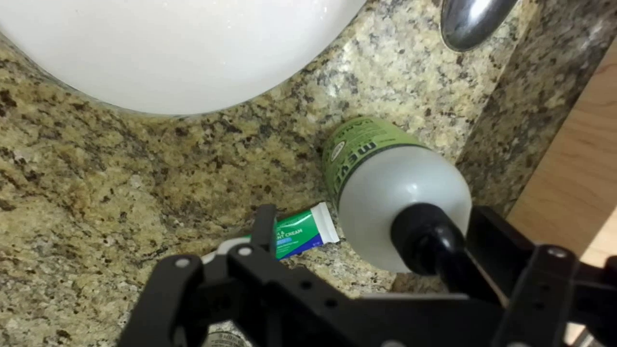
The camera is 0.272 m above the countertop.
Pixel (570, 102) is 0.077 m above the countertop.
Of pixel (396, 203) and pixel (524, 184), pixel (396, 203) is higher.
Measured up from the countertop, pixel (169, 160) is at 0.000 m.
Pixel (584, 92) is 0.083 m above the countertop.
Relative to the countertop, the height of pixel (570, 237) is 0.126 m.
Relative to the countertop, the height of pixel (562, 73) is 0.059 m.
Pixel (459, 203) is 0.124 m above the countertop.
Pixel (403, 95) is 0.000 m above the countertop.
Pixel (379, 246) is 0.124 m above the countertop.
